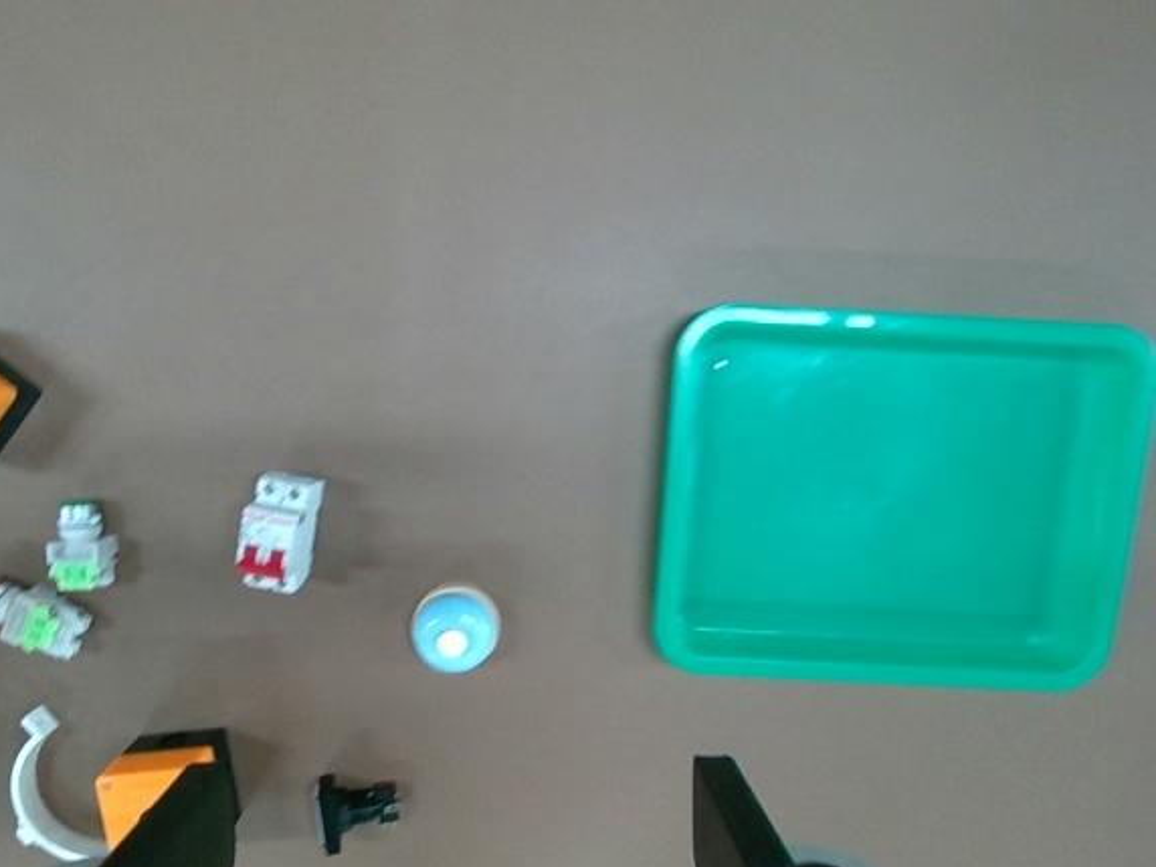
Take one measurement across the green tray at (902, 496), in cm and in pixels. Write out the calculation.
True size ≈ 26.3 cm
Edge pixels: (894, 682), (915, 313)
Size in the image = sqrt((915 - 894)^2 + (682 - 313)^2) = 370 px
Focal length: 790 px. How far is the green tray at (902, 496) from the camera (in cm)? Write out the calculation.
Distance = focal length * true size / size in the image = 790 * 26.3 / 370 = 56.2 cm
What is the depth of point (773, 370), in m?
0.56
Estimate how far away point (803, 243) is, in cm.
54.7
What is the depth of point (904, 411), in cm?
56.4
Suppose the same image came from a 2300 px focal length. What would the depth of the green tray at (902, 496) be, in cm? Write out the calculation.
Distance = focal length * true size / size in the image = 2300 * 26.3 / 370 = 163.5 cm
